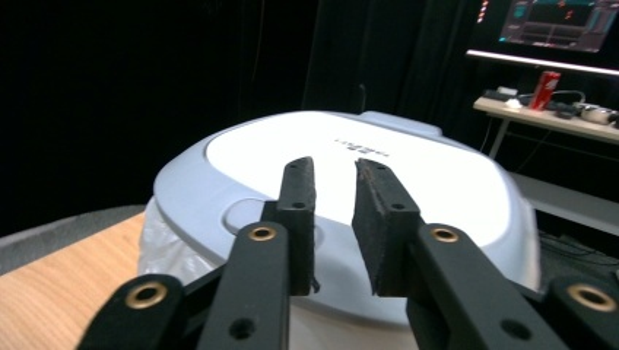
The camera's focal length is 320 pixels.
Q1. In this image, is the surface at (85, 56) over 1.6 m away from the camera?
(A) No
(B) Yes
A1. A

Q2. Determine whether the surface at (263, 114) is positioned farther from the camera than the surface at (24, 197).
(A) No
(B) Yes
A2. B

Q3. Ranking the surface at (349, 16) and the surface at (88, 203) by distance from the camera, which comes out farther?
(A) the surface at (349, 16)
(B) the surface at (88, 203)
A3. A

Q4. How far is the surface at (375, 47) from where the picture was taken?
(A) 0.82 m
(B) 2.48 m
(C) 1.43 m
A4. C

Q5. What's the distance to the surface at (568, 162) from the camera position?
(A) 5.20 m
(B) 1.52 m
(C) 9.61 m
(D) 2.81 m
A5. B

Q6. What distance separates the surface at (88, 203) from the surface at (85, 56)?
(A) 2.17 m
(B) 0.47 m
(C) 0.22 m
(D) 1.01 m
A6. B

Q7. Please compute the straight-line distance between the surface at (263, 114) and the surface at (375, 47).
(A) 0.91 m
(B) 0.60 m
A7. B

